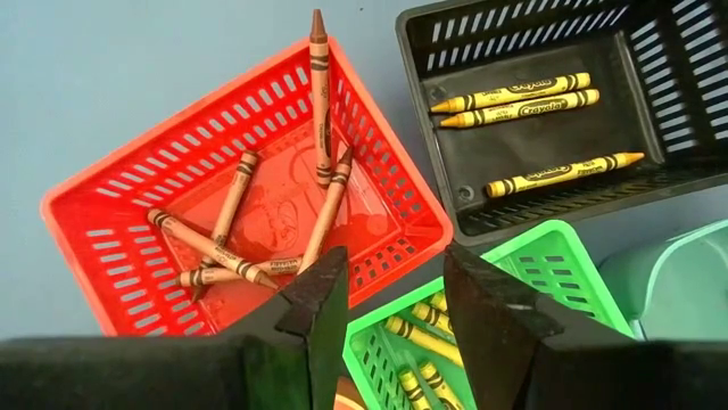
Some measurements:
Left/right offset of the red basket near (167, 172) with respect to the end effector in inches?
left 4.4
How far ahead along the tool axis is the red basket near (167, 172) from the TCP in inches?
3.5
